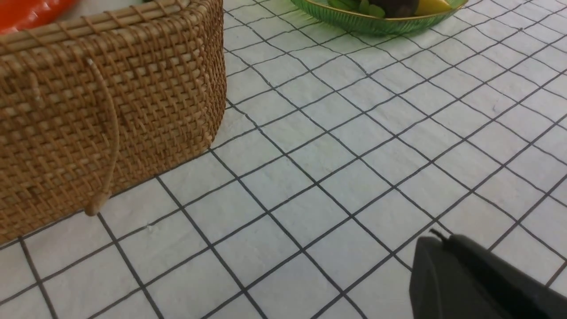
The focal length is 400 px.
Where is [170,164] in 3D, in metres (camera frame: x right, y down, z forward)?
(-0.092, 0.000, 0.316)

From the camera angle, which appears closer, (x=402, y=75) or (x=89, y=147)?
(x=89, y=147)

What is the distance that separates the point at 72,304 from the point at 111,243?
1.77 inches

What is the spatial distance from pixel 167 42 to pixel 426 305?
215mm

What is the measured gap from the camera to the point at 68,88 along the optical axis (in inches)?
8.84

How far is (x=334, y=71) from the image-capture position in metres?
0.443

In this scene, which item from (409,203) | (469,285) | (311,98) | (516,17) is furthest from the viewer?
(516,17)

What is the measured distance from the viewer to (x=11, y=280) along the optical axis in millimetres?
252

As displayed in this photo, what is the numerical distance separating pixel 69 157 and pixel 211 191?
0.340 ft

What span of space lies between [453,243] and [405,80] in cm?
36.1

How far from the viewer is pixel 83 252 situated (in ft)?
0.884

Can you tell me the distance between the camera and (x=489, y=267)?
9.7 centimetres

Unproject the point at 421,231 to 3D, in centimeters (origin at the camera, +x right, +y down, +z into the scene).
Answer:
(10.1, 5.0, 30.0)

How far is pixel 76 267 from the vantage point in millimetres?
261

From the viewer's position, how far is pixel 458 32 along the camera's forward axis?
527 millimetres

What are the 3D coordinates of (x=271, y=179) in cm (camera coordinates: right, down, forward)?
(-1.2, 1.2, 32.7)

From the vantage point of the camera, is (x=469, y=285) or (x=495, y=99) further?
(x=495, y=99)

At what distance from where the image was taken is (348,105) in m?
0.403

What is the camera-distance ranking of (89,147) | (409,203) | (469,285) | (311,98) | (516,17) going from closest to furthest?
1. (469,285)
2. (89,147)
3. (409,203)
4. (311,98)
5. (516,17)

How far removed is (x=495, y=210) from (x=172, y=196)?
0.253 m

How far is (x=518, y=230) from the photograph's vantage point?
1.004 feet

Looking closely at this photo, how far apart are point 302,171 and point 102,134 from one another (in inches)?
6.11

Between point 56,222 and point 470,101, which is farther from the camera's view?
point 470,101
